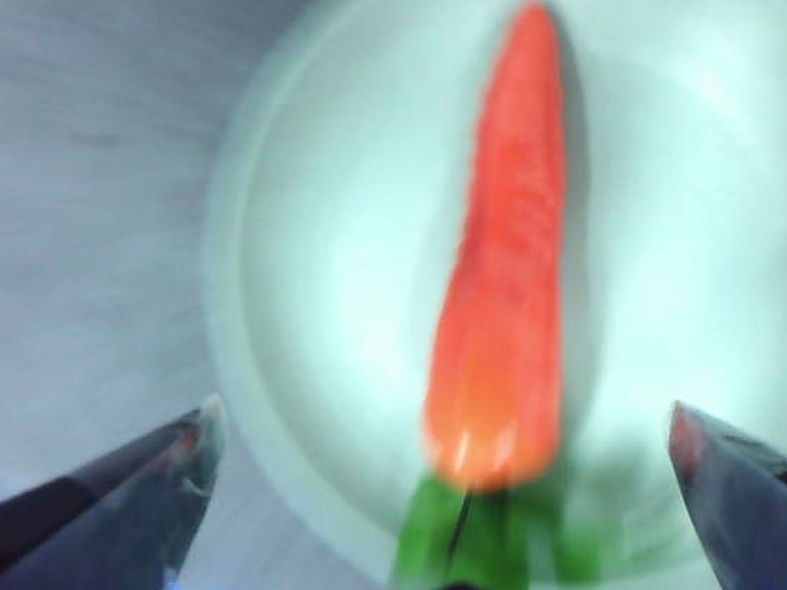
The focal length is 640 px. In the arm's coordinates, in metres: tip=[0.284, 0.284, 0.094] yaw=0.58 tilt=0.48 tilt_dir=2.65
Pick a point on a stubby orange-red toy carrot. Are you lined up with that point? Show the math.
Stubby orange-red toy carrot: pixel (491, 415)
Spot straight below the gripper: (486, 397)
Error right in the picture ≈ 0.001 m
Error up in the picture ≈ -0.004 m
Picture right, in the arm's axes = (cos(yaw), sin(yaw)) = (cos(0.58), sin(0.58)) = (0.836, 0.548)
Picture up, in the arm's axes = (-sin(yaw), cos(yaw)) = (-0.548, 0.836)
Move = error right × picture right + error up × picture up = 0.001 × (0.836, 0.548) + (-0.004) × (-0.548, 0.836) = (0.003, -0.003) m
New position = tip + move = (0.284, 0.284) + (0.003, -0.003) = (0.287, 0.281) m
Distance to move = √(0.003² + (-0.003)²) = 0.004 m
Lined up (within 0.02 m)? 0.004 < 0.02, so yes
